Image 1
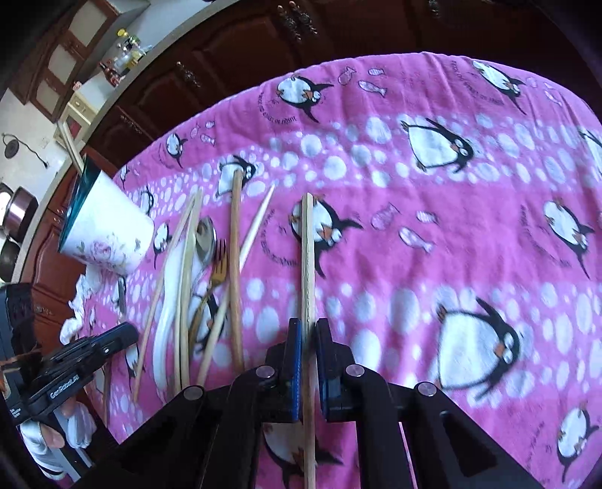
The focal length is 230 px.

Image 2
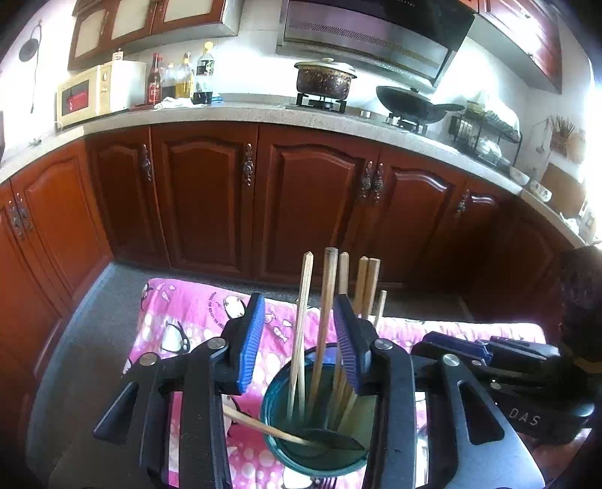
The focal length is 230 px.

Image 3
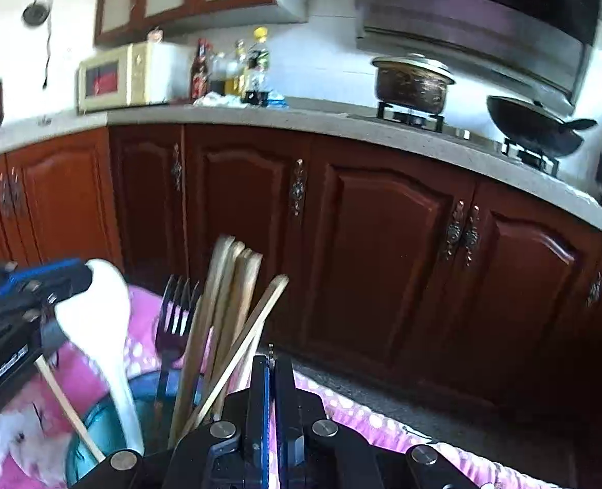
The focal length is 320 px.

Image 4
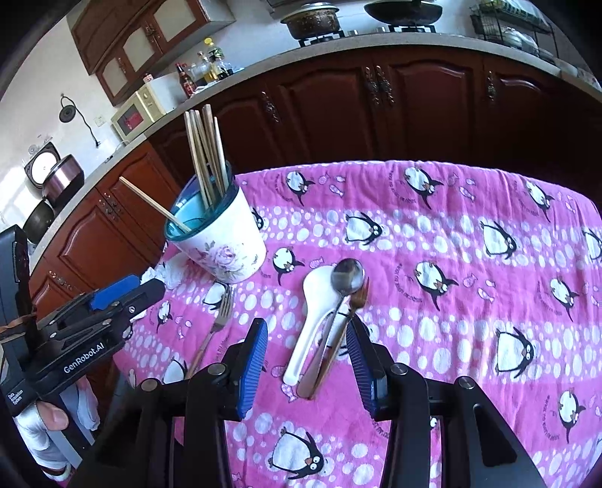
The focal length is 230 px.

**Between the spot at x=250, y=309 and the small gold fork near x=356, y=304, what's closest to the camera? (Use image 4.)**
The small gold fork near x=356, y=304.

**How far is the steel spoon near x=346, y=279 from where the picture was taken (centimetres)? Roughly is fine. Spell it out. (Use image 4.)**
Twenty-five centimetres.

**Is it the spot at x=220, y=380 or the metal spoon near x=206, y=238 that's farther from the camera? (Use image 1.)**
The metal spoon near x=206, y=238.

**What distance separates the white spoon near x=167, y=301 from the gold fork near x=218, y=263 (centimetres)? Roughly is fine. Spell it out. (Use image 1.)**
Six centimetres.

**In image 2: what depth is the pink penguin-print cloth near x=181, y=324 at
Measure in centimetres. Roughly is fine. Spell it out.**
Twenty-nine centimetres.

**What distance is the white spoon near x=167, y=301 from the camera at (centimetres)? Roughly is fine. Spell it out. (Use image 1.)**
Eighteen centimetres.

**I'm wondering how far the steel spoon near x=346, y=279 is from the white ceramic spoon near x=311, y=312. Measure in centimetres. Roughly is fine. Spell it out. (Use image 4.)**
Five centimetres.

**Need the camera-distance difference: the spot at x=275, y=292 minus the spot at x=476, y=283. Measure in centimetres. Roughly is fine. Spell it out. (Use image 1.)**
Five centimetres.

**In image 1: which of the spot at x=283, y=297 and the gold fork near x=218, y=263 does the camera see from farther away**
The gold fork near x=218, y=263.

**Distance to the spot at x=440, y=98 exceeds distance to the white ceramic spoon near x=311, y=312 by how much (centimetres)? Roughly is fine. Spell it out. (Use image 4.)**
Twenty-eight centimetres.

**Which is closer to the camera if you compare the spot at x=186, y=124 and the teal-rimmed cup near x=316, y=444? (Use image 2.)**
The teal-rimmed cup near x=316, y=444.

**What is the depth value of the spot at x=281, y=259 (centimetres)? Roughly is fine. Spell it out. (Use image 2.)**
Ninety-seven centimetres.

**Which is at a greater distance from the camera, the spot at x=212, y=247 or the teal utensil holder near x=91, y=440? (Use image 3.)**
The spot at x=212, y=247.

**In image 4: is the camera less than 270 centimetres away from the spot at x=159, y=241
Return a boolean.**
True

